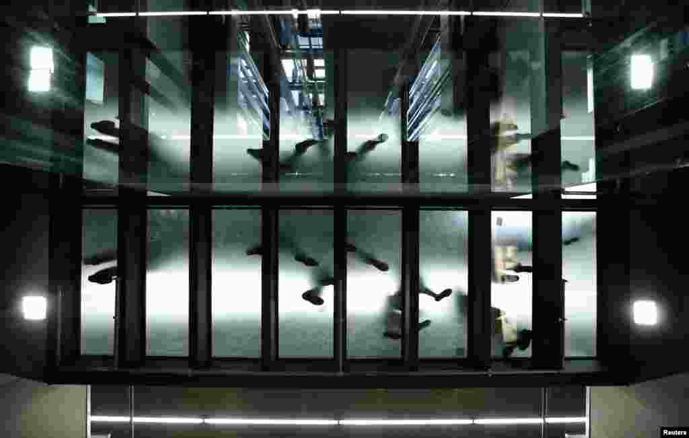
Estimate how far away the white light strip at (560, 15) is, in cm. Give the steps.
Opposite edges: (541, 15), (584, 15)
Real size ≈ 28.8 cm
Apparent size = 584 − 541 = 43 px
Focal length ≈ 350 px
Distance from the camera = focal length × real size ÷ apparent size = 350 × 28.8 ÷ 43 = 234.4 cm
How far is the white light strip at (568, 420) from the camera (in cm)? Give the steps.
Opposite edges: (545, 420), (586, 420)
Real size ≈ 40.7 cm
Apparent size = 586 − 545 = 41 px
Distance from the camera = focal length × real size ÷ apparent size = 350 × 40.7 ÷ 41 = 347.4 cm
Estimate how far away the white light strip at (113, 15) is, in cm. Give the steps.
Opposite edges: (95, 15), (136, 14)
Real size ≈ 24.2 cm
Apparent size = √((136 − 95)² + (15 − 14)²) = 41 px
Distance from the camera = focal length × real size ÷ apparent size = 350 × 24.2 ÷ 41 = 206.6 cm
